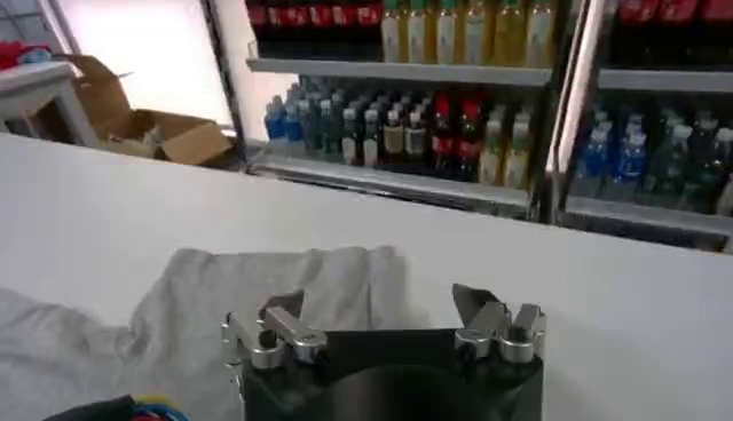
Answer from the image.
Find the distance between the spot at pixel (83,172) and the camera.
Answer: The camera is separated from the spot at pixel (83,172) by 44.9 centimeters.
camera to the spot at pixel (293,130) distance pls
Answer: The z-distance from the camera to the spot at pixel (293,130) is 126.9 centimeters.
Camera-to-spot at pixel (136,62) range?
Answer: The camera is separated from the spot at pixel (136,62) by 223.7 centimeters.
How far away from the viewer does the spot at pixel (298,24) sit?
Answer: In this image, the depth of the spot at pixel (298,24) is roughly 107.7 centimeters.
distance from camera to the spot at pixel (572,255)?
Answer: The depth of the spot at pixel (572,255) is 27.4 centimeters.
